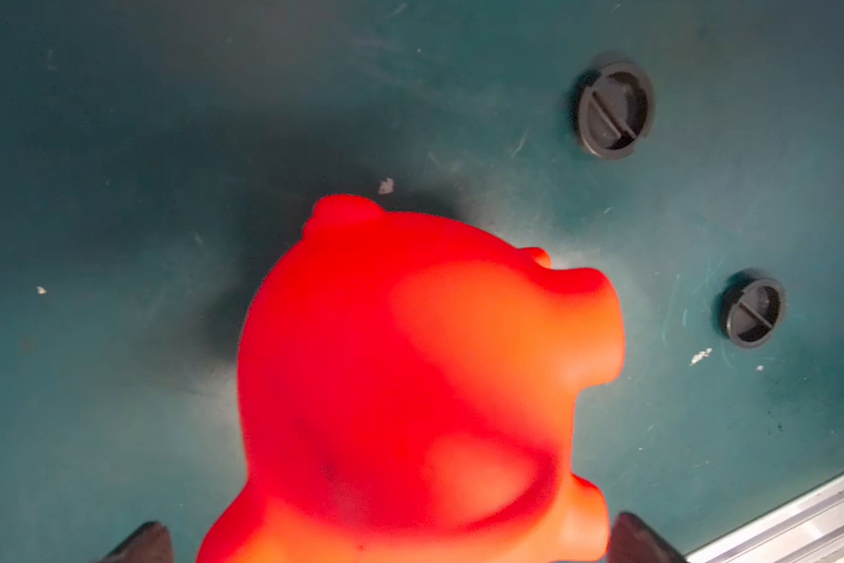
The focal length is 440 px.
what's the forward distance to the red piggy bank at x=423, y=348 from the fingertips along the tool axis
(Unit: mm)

16 mm.

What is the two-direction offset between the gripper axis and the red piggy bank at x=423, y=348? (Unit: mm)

Right 8 mm / up 28 mm.

